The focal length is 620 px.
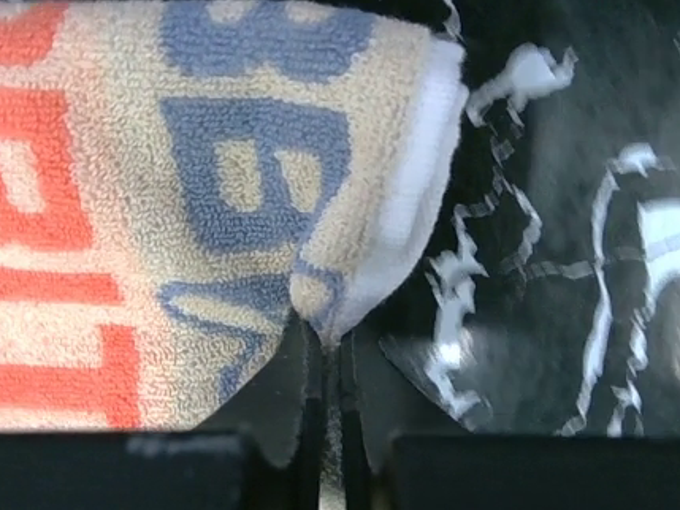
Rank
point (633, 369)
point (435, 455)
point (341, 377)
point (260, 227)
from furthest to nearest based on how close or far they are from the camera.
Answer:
point (633, 369)
point (260, 227)
point (341, 377)
point (435, 455)

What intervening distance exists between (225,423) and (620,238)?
0.328 feet

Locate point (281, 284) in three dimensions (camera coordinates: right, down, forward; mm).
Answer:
(-13, 6, 136)

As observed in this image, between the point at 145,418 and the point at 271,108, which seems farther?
the point at 145,418

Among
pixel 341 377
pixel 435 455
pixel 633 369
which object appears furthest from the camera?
pixel 633 369

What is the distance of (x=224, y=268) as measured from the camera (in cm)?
13.5

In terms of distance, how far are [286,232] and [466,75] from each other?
0.05 metres

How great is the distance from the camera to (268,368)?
0.11 meters

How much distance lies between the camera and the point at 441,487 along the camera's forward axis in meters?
0.03

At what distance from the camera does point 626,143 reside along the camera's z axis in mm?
131

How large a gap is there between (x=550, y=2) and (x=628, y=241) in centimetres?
5.5

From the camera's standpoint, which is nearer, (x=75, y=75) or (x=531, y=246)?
(x=75, y=75)

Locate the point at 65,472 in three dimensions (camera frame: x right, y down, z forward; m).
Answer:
(-0.015, 0.012, 0.033)

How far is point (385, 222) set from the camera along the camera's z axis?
0.402 ft

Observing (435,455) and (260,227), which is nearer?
(435,455)

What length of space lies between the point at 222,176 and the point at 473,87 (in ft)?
0.18

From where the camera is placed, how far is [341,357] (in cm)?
11.4

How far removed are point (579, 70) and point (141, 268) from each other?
10.2 centimetres

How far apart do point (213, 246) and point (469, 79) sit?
65mm

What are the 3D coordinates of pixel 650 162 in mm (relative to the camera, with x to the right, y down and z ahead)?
(67, -20, 132)

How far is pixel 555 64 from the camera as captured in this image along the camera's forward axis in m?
0.13

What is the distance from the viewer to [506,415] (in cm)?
15.9

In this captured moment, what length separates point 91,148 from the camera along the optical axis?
12.3 cm
